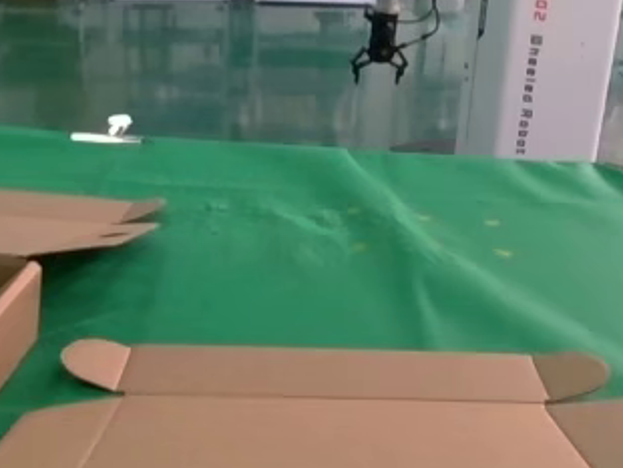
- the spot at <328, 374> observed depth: 44.4 cm
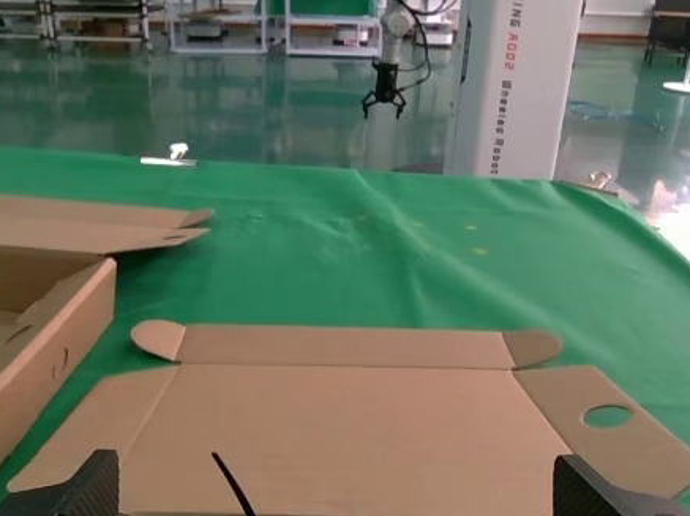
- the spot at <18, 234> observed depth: 50.7 cm
